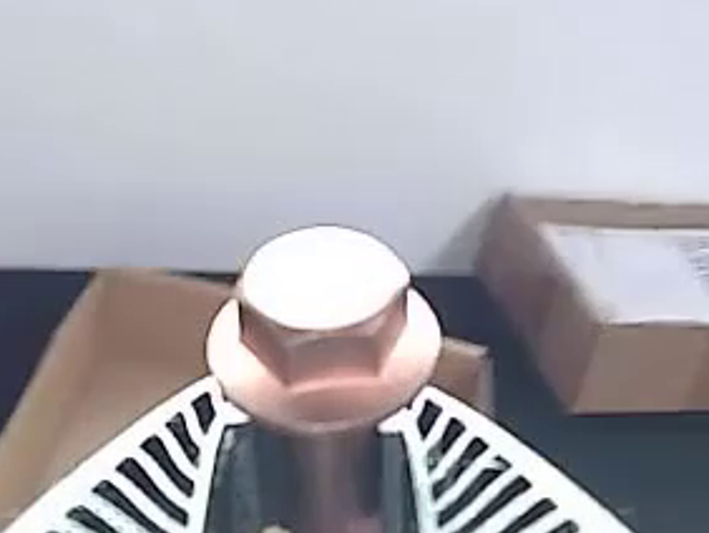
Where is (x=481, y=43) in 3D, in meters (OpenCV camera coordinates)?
(0.073, -0.129, 0.648)

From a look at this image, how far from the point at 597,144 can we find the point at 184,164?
25.6cm

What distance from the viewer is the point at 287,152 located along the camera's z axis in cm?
65.6

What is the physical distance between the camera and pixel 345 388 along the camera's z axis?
4.66 inches

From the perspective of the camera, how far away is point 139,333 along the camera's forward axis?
23.34 inches

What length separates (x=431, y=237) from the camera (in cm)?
70.8

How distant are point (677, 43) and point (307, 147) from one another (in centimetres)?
23.7

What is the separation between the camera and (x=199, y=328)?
1.955 feet

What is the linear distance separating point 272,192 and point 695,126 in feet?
0.905

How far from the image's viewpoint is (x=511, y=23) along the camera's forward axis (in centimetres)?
64.6

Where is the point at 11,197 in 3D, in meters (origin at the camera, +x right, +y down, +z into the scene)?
(-0.185, -0.038, 0.630)

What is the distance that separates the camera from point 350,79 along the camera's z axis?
0.640 meters

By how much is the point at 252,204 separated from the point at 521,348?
182 mm

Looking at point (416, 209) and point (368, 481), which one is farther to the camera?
point (416, 209)

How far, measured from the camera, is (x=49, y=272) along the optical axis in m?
0.665
